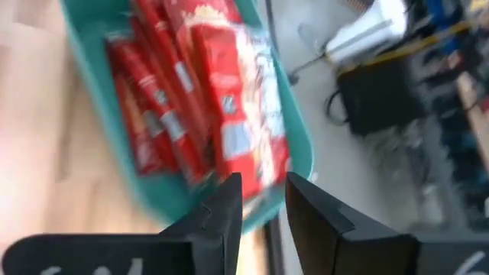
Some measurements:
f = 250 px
Compared with the jaws, the red popcorn bag at pixel (127, 50) is off to the left.
Compared with the jaws, the red popcorn packet at pixel (243, 144) is off to the left.
Relative to the camera, the red popcorn packet at pixel (243, 144) sits at a depth of 22.2cm.
Pointing the TCP at the red popcorn bag at pixel (127, 50) means moving it in the image up.
